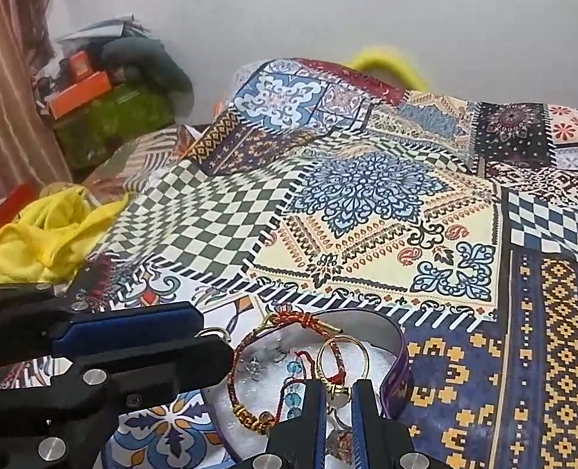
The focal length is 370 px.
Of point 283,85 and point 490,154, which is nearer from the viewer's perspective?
point 490,154

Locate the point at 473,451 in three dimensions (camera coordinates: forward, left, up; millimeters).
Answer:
(127, -81, -94)

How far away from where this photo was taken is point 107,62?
1333 mm

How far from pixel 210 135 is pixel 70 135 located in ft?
4.542

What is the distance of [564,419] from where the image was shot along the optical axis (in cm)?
12.1

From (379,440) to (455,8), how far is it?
1.340 metres

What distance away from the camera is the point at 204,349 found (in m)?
0.113

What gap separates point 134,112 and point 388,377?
1.678 m

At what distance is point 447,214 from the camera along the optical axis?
251 millimetres

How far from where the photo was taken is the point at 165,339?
12.4cm

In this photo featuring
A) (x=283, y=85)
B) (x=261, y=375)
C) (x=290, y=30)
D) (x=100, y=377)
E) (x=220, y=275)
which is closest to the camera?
(x=100, y=377)

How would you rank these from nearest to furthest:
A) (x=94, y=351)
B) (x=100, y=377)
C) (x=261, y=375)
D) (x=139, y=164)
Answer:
(x=100, y=377) < (x=94, y=351) < (x=261, y=375) < (x=139, y=164)

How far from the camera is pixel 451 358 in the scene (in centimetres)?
17.1

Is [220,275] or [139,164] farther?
[139,164]

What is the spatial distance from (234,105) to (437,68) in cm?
93.7

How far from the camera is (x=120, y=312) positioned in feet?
0.399

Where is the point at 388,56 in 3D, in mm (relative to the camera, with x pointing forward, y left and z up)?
(1210, -336, 671)

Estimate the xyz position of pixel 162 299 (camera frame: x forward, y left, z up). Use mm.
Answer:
(256, 93, -45)

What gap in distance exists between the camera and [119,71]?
138.1cm

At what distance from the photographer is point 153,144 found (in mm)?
1074

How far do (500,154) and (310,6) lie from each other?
3.383 ft

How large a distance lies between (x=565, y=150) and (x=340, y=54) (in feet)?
3.334
